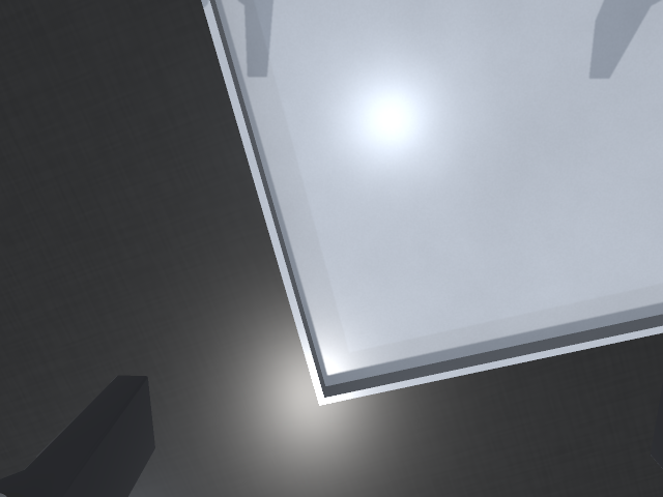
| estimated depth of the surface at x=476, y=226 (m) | 0.194 |
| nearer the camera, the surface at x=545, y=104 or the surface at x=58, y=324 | surface at x=545, y=104 |
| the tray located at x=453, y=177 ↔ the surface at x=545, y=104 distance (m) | 0.039 |
